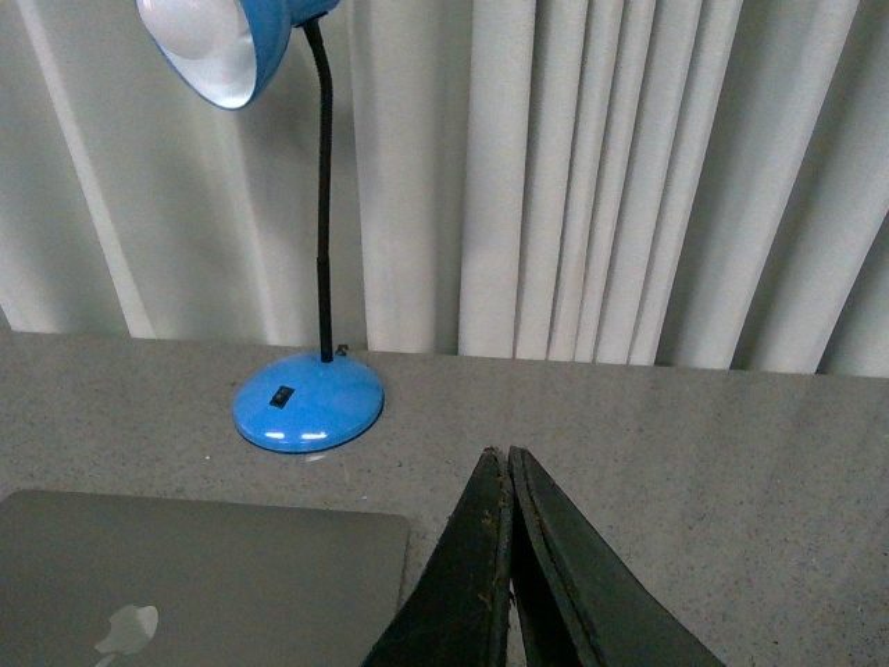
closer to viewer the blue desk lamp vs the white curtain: The blue desk lamp
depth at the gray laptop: 36.0 centimeters
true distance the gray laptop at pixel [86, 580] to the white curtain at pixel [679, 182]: 54.8 centimeters
